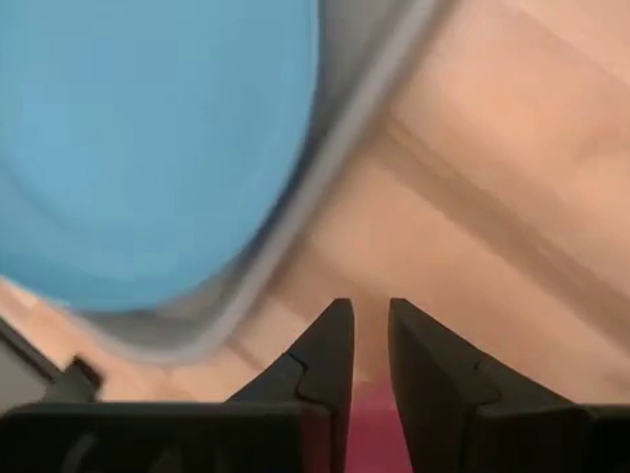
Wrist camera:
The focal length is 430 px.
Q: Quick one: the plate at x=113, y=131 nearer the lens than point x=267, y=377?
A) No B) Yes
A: A)
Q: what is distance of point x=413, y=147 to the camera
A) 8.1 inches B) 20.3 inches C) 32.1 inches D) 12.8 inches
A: A)
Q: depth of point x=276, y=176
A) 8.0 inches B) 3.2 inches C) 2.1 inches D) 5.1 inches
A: A)
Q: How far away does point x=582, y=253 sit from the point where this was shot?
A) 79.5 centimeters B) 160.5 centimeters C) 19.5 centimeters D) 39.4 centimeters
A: C)
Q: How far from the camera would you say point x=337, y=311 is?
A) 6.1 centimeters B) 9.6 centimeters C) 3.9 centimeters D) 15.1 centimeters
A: B)
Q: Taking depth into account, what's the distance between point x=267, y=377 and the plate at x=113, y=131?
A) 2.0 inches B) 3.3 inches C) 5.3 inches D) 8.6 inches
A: D)
